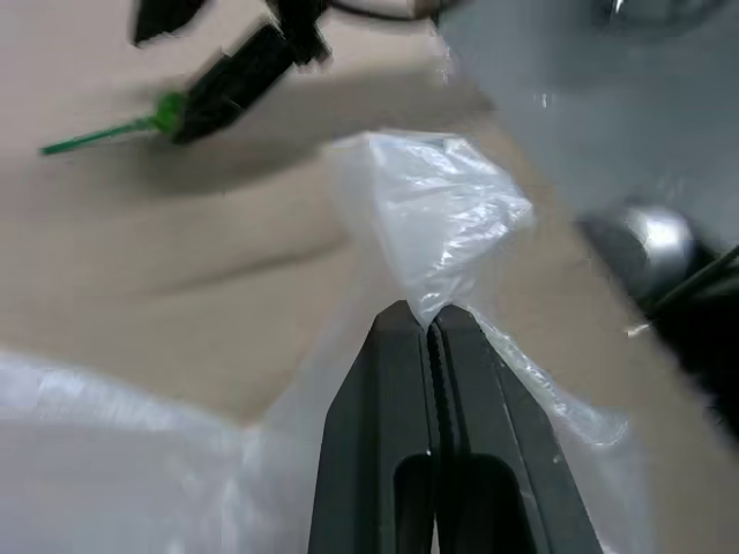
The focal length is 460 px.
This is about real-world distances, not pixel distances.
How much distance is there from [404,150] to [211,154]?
0.156m

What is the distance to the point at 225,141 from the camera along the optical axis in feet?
0.774

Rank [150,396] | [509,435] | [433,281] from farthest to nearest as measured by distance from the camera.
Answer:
1. [150,396]
2. [433,281]
3. [509,435]

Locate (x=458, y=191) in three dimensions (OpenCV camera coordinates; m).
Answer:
(0.020, -0.021, 0.105)

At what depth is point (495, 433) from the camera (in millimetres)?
61

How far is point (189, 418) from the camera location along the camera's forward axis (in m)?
0.162

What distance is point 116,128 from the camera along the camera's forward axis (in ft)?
0.778

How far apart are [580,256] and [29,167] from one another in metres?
0.270

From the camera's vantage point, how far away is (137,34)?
244mm

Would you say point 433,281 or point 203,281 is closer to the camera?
point 433,281

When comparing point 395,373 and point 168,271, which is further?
point 168,271

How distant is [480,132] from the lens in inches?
9.81

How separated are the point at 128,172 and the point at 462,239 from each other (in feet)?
0.638

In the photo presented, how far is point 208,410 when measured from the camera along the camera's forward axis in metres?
0.164

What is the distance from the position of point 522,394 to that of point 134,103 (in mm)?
264

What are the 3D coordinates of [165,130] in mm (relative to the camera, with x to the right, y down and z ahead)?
(-108, -78, 236)

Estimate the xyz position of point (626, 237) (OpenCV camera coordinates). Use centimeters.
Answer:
(18.5, -3.1, 32.7)

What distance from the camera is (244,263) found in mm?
199

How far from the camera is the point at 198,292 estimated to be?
7.50 inches

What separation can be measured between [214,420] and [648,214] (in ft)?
1.095

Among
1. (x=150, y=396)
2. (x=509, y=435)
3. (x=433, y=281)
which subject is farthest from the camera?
(x=150, y=396)
